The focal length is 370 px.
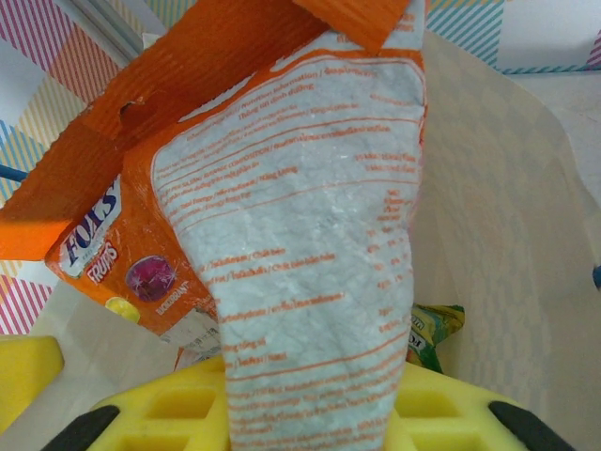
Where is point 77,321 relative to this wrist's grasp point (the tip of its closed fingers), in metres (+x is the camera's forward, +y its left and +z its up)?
(0.069, 0.098, -0.007)

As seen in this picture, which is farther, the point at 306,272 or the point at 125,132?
the point at 125,132

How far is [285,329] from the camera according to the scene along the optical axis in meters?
0.05

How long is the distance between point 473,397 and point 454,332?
0.789 ft

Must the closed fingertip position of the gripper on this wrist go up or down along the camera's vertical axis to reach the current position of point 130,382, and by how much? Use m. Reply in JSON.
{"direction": "down", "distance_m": 0.041}

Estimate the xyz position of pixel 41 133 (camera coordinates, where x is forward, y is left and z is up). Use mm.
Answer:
(492, 343, 125)

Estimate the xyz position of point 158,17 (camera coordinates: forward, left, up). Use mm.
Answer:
(516, 194, 295)

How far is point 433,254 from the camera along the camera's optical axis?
0.36 m

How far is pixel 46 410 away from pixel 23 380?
0.089ft

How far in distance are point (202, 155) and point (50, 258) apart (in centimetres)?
7.6

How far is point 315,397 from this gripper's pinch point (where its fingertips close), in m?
0.04

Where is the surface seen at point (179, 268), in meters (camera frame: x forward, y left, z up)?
(0.087, 0.028, -0.010)

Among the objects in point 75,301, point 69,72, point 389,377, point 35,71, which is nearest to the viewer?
point 389,377

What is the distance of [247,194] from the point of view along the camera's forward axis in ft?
0.20

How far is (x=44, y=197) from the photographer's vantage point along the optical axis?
0.09 meters

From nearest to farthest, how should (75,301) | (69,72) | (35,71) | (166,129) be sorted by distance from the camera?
(166,129) < (75,301) < (35,71) < (69,72)

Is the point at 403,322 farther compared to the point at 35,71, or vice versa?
the point at 35,71

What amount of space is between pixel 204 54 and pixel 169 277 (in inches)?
2.01

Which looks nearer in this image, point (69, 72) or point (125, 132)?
point (125, 132)

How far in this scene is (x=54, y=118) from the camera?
19.87 inches

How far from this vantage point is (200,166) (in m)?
0.07

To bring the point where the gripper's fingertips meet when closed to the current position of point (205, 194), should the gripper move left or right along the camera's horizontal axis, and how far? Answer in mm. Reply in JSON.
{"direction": "left", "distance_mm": 17}

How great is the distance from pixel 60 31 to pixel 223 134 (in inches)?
23.01

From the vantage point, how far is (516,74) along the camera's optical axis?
1.389 ft

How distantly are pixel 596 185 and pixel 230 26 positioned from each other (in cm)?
40.4

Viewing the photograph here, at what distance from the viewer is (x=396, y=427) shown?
0.184ft

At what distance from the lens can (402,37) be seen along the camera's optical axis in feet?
0.19
